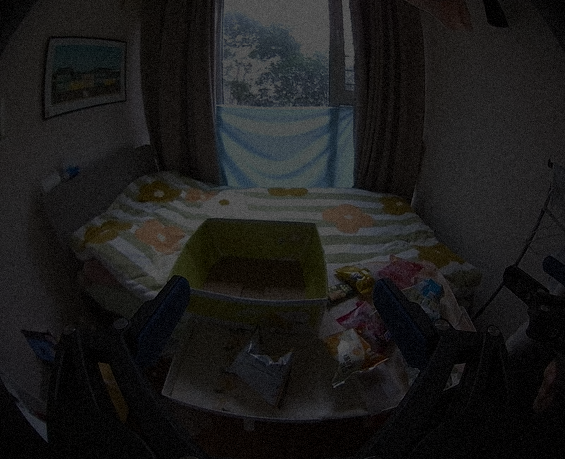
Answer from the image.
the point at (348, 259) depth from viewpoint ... 0.873 m
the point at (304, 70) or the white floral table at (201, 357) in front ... the white floral table at (201, 357)
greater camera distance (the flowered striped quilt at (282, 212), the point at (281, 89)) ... the point at (281, 89)
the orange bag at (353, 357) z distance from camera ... 0.299 m
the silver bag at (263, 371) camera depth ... 0.274 m
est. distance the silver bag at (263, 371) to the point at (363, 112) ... 1.521 m
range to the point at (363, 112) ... 1.301 m
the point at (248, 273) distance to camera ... 0.562 m
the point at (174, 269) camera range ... 0.394 m
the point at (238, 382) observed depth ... 0.305 m
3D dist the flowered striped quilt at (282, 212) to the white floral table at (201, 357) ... 0.952 m
